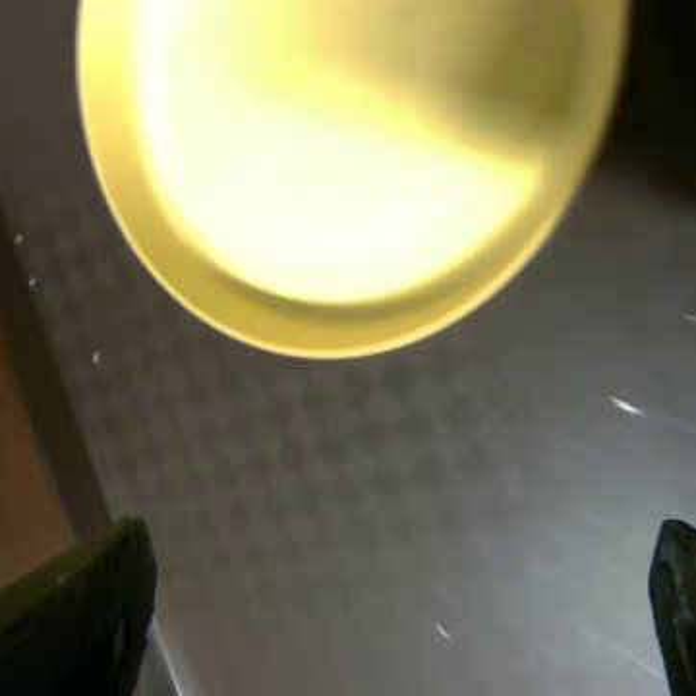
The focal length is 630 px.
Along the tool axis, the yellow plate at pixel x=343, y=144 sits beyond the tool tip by 14.2cm.
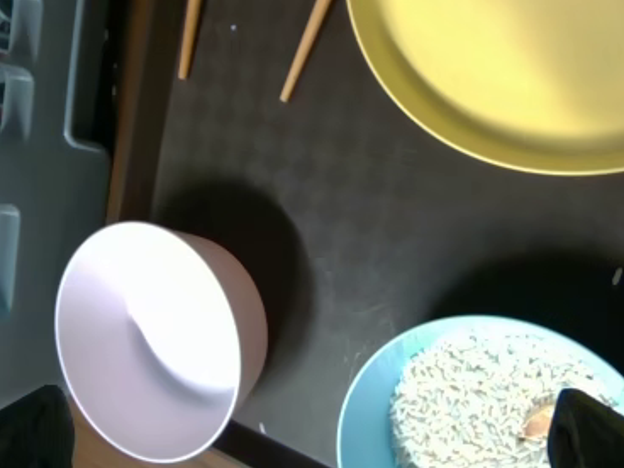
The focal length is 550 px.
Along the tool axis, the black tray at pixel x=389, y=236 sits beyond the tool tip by 16.2cm.
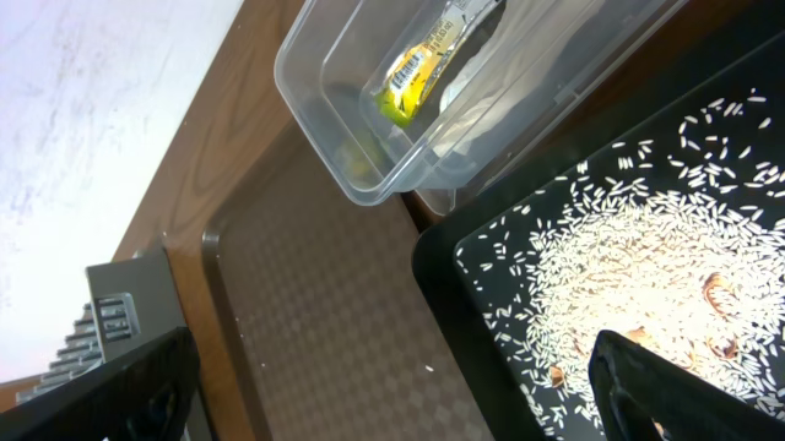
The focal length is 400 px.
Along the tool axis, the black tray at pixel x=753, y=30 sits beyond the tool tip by 13.9cm.
